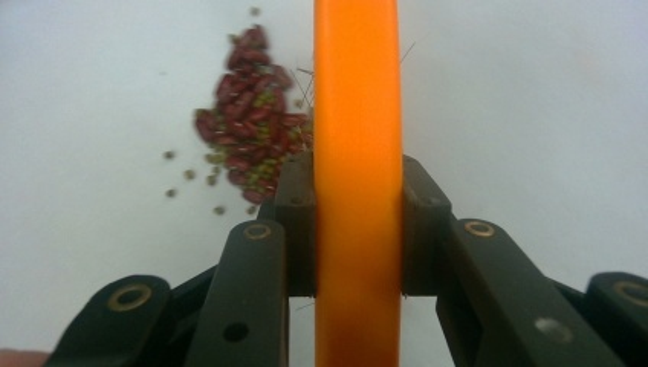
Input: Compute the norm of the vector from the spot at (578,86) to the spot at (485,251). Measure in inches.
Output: 6.5 in
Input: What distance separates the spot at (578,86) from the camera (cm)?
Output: 17.6 cm
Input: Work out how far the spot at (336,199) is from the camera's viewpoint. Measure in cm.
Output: 7.9 cm
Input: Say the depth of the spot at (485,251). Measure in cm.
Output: 6.5 cm
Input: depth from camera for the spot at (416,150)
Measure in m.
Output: 0.179 m
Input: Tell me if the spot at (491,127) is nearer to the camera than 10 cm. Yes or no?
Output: no
